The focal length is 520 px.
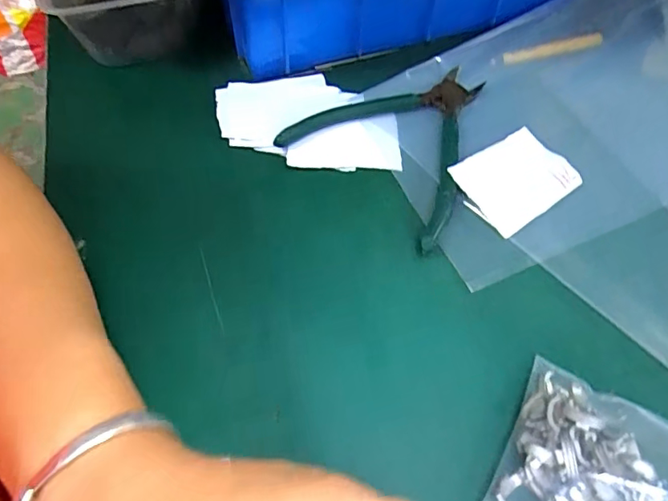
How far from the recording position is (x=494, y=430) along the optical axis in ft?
0.82

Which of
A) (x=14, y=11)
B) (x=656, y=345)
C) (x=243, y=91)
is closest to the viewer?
(x=656, y=345)

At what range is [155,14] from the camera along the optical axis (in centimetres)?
34.2

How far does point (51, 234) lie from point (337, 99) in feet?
0.67

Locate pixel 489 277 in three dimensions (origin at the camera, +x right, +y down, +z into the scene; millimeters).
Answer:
(87, 15, 296)

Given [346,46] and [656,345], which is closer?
[656,345]

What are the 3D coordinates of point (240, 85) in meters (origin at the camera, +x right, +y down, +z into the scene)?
(-0.066, -0.116, 0.360)

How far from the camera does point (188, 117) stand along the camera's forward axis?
413 millimetres

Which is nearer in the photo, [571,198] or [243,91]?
[571,198]

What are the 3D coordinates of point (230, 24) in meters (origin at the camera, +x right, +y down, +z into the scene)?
(-0.069, -0.152, 0.342)

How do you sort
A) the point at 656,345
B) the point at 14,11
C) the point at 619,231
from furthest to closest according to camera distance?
1. the point at 14,11
2. the point at 619,231
3. the point at 656,345

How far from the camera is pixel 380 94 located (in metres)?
0.36

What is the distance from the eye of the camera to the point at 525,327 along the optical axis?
27.9 centimetres

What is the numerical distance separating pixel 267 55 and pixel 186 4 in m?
0.07

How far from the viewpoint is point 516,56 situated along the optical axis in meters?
0.38

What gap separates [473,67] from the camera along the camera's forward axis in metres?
0.37

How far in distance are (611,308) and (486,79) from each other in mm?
177

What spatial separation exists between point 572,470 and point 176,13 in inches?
13.79

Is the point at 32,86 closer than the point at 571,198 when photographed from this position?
No

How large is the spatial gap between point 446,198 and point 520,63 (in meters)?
0.14

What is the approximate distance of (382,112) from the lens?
13.91 inches

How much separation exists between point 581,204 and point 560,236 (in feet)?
0.10

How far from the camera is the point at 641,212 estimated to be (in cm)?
32.1
